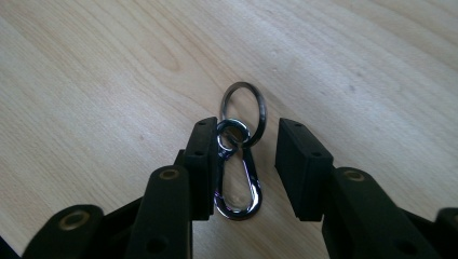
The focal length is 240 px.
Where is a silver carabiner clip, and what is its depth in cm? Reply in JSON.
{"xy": [238, 214], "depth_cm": 11.4}
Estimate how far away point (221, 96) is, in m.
0.119
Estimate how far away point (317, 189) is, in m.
0.074
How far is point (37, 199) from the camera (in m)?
0.127
